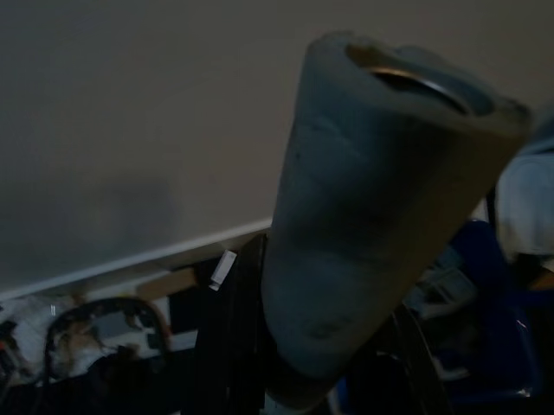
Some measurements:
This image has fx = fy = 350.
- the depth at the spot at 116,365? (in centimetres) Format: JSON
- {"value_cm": 63.0}
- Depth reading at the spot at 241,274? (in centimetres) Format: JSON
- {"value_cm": 7.4}
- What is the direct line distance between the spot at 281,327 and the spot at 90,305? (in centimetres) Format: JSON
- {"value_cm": 74.5}
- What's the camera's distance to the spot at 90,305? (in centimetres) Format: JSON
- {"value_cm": 68.7}
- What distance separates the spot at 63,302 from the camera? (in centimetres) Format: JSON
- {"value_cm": 68.7}
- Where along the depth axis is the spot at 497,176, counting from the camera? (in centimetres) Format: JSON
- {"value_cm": 5.5}
